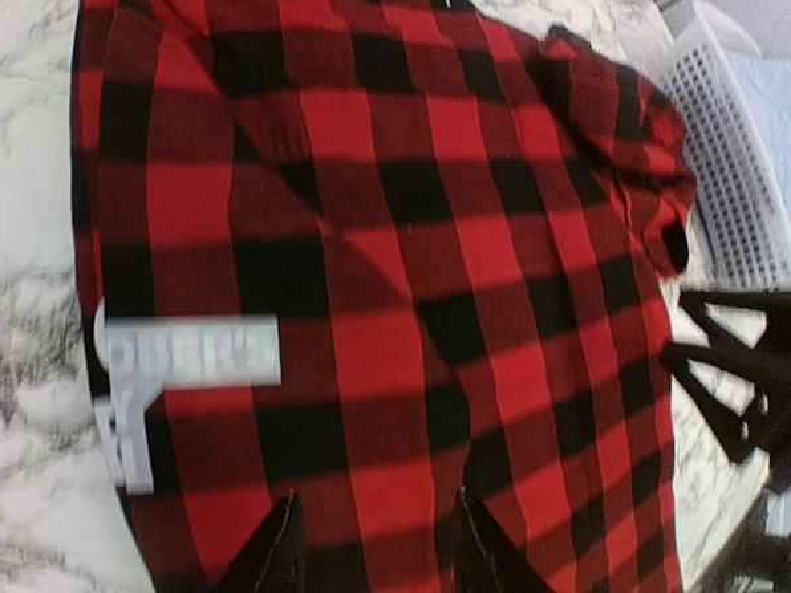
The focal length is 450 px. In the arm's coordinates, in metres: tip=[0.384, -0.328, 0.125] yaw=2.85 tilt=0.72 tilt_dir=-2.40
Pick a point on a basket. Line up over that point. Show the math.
Basket: at (738, 155)
Where the gripper would land: (283, 443)
Gap right in the picture: about 0.394 m
Gap up in the picture: about 0.205 m
Picture right, in the arm's axes = (cos(yaw), sin(yaw)) = (cos(2.85), sin(2.85)) = (-0.958, 0.287)
Picture up, in the arm's axes = (-sin(yaw), cos(yaw)) = (-0.287, -0.958)
Move = gap right * picture right + gap up * picture up = 0.394 * (-0.958, 0.287) + 0.205 * (-0.287, -0.958) = (-0.436, -0.083) m
New position = tip + move = (0.384, -0.328) + (-0.436, -0.083) = (-0.052, -0.411) m
Length of the move = sqrt((-0.436)^2 + (-0.083)^2) = 0.444 m
Lined up to begin with (within 0.02 m)? 0.444 >= 0.02, so no
